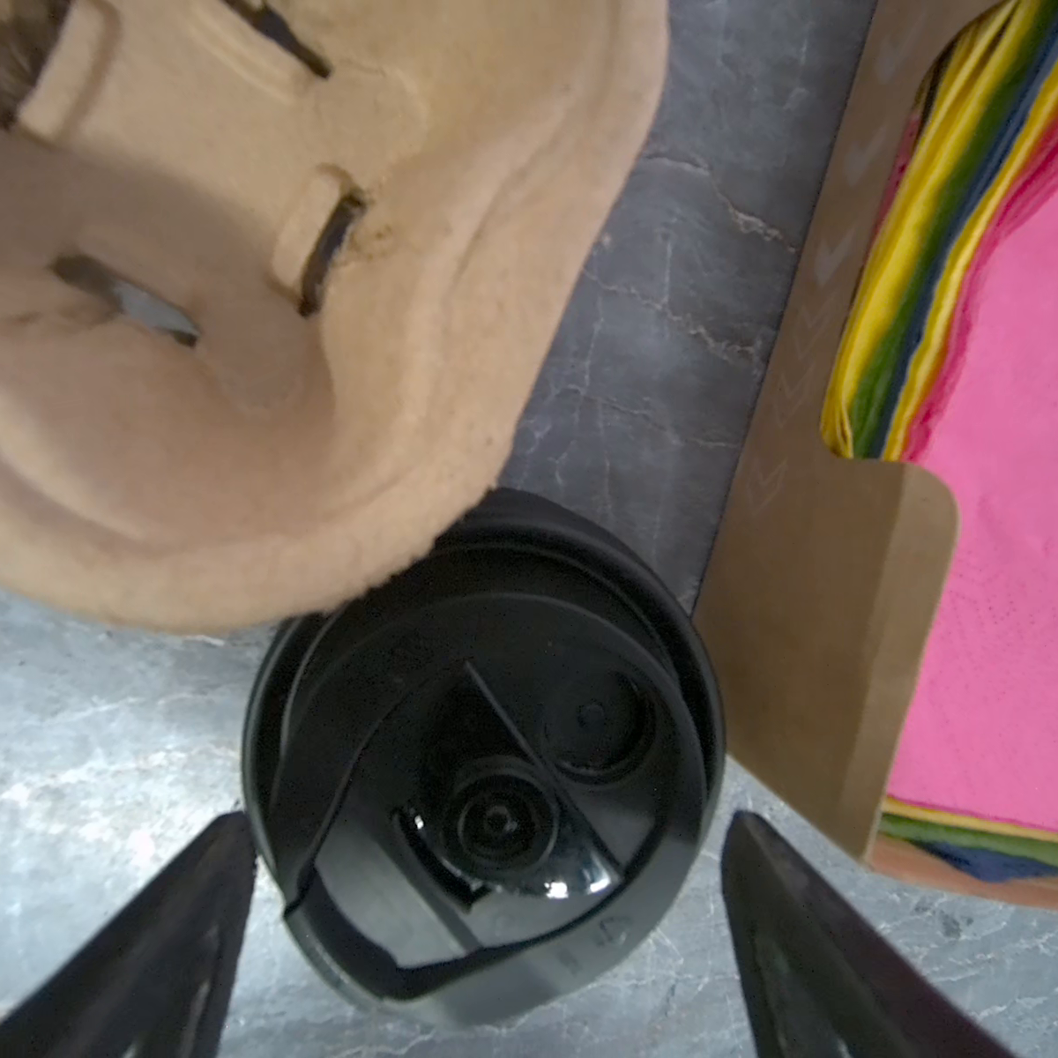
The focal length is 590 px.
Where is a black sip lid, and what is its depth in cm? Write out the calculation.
Position in the image: (486, 743)
Opposite edges: (284, 898), (698, 638)
Apparent span = √((698 − 284)² + (898 − 638)²) = 489 px
Physical span ≈ 8.0 cm
Distance = focal length × physical span / apparent span = 590 × 8.0 / 489 = 9.7 cm
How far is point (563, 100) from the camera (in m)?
0.067
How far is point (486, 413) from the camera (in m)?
0.067
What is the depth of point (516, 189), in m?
0.067
